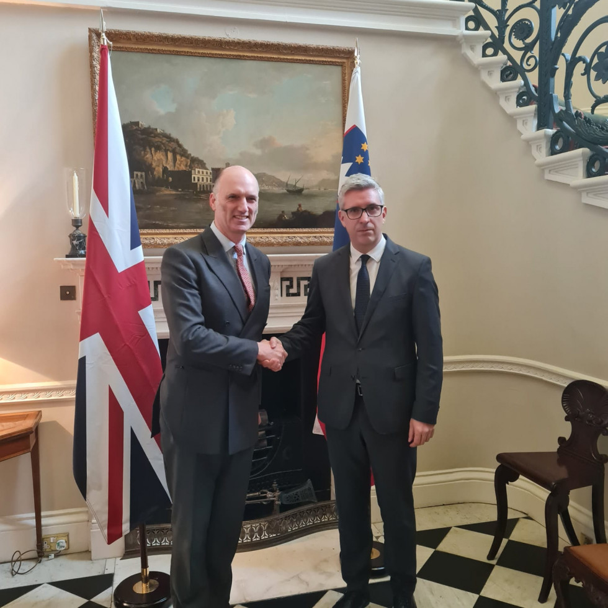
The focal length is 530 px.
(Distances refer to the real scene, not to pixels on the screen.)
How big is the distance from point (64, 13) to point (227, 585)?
2.70 metres

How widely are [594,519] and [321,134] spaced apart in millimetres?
2339

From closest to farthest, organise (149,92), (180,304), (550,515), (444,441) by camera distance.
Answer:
(180,304) < (550,515) < (149,92) < (444,441)

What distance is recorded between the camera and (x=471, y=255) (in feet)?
10.4

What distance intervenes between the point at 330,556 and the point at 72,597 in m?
1.24

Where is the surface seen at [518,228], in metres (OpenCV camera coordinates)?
(1.22, -0.43, 3.01)

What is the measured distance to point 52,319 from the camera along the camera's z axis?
2.69m

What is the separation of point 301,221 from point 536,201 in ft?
4.23

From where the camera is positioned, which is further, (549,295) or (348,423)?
(549,295)

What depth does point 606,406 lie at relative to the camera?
2377 mm

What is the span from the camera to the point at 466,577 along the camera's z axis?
249 cm

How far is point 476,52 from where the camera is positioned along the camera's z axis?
121 inches

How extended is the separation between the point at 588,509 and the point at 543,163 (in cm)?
178

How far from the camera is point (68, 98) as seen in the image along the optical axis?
2.61 m

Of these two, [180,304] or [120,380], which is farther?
[120,380]

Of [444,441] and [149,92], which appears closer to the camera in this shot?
[149,92]

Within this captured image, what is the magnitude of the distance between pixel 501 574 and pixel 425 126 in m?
2.40

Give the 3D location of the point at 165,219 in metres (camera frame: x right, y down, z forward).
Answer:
(-0.72, -0.44, 2.75)

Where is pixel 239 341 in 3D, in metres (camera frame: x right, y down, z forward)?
(-0.22, 0.13, 1.84)

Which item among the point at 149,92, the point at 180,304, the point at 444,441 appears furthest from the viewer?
the point at 444,441

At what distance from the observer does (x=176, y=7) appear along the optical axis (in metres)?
2.65

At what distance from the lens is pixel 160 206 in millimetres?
2744

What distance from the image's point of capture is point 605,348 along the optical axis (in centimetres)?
252
